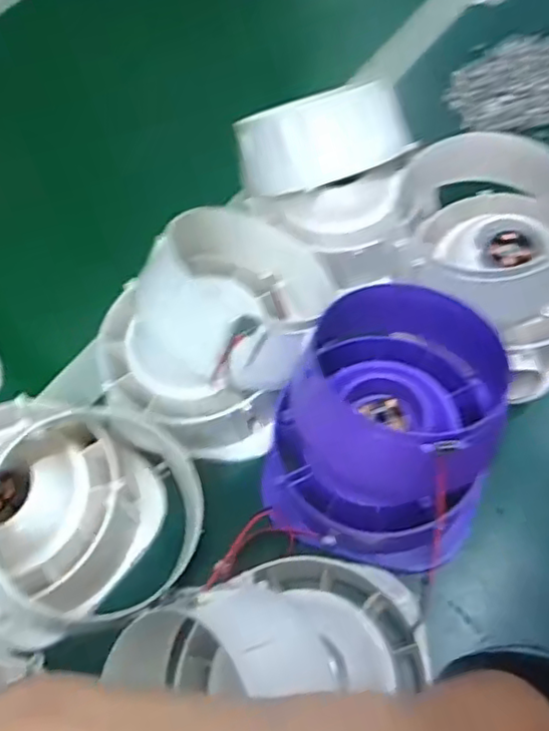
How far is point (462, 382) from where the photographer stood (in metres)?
0.381

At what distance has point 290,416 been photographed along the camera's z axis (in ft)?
1.221

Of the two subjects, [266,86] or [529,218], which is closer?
[529,218]

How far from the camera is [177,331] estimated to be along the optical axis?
422 millimetres

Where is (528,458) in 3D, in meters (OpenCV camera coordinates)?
(0.222, 0.082, 0.531)

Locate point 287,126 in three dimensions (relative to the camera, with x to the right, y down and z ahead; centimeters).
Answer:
(1.0, -15.6, 42.8)

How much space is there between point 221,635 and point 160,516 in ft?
0.498

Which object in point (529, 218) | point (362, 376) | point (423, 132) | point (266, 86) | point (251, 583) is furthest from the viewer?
point (266, 86)

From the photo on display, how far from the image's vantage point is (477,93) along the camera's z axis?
1.855 feet

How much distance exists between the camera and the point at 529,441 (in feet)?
1.755

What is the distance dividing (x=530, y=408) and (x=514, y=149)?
23.4cm

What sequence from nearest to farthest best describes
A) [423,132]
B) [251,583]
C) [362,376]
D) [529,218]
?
[251,583] → [362,376] → [529,218] → [423,132]

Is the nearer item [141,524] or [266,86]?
[141,524]

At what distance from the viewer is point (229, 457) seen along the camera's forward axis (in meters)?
0.422

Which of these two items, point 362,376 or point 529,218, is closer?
point 362,376

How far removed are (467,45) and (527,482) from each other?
40.4 cm

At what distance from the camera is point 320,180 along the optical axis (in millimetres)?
432

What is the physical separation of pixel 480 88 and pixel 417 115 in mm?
67

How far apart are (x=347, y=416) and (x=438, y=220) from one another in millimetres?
184

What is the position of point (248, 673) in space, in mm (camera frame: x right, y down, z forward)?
(-11, 131, 263)

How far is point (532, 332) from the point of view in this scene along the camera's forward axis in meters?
0.395

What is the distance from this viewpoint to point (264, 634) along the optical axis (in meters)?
0.284

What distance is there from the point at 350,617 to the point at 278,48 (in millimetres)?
941
